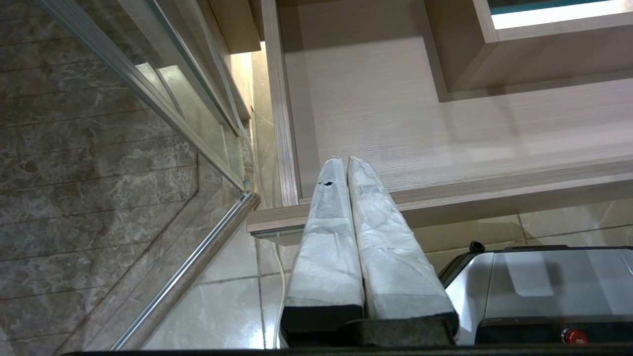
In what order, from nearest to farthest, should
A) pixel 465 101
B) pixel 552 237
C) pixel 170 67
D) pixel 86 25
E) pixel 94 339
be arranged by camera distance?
1. pixel 86 25
2. pixel 170 67
3. pixel 465 101
4. pixel 94 339
5. pixel 552 237

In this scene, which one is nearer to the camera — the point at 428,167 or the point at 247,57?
the point at 428,167

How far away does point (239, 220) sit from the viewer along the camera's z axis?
2.247ft

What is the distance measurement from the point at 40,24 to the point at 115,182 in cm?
49.6

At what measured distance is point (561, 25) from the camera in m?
0.38

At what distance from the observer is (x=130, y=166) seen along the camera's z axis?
2.345 feet

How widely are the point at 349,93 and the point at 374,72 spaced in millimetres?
55

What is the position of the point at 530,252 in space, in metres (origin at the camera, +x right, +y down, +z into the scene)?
(0.309, 0.094, 0.447)

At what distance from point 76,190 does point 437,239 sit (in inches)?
31.23

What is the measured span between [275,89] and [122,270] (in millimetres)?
528

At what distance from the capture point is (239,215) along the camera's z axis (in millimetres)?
673

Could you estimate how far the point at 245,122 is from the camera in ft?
2.38

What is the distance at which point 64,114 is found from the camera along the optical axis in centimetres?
75.2

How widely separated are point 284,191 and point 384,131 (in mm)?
222

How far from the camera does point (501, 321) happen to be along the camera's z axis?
16.73 inches

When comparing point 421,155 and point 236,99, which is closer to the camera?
point 421,155

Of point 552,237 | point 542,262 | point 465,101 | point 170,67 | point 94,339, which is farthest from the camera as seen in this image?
point 552,237

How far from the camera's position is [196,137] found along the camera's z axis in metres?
0.43

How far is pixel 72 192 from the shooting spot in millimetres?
698

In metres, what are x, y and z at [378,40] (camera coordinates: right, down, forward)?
(0.109, -0.239, 0.522)

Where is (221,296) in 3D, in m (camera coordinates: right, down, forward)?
(-0.185, 0.226, 0.656)

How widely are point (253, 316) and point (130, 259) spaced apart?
27.8 centimetres
